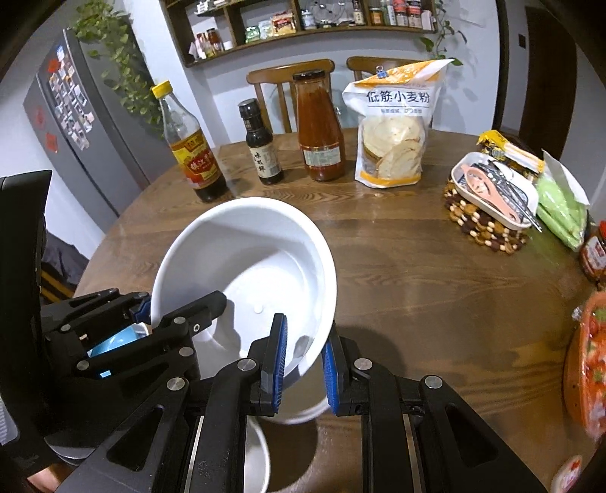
Operator: What's the camera depth reading for the point at <111, 272>? Answer in cm. No need to be exact. Just the number.
Robot: 36
Operator: Depth order question: does the point at <102, 226> come after the point at <467, 224> going away from the camera? Answer yes or no.
Robot: yes
Operator: What is the Euclidean distance between the point at <102, 226> and the point at <260, 120>? Answer in cm. No need to be exact. Just the number.
Robot: 183
Operator: depth from camera for the point at <260, 120>
Answer in cm. No need to be exact. Just the number.
Robot: 32
Operator: Tell me the distance from the viewpoint to the point at <391, 144>. Answer in cm. No need to be exact. Just the number.
Robot: 28
Operator: What distance separates the point at <428, 171> from the camera? Answer in cm. No need to be exact. Just the number.
Robot: 36
Operator: What's the range from the camera to the point at <292, 392>? Answer in cm. No need to be exact. Just the number.
Robot: 16
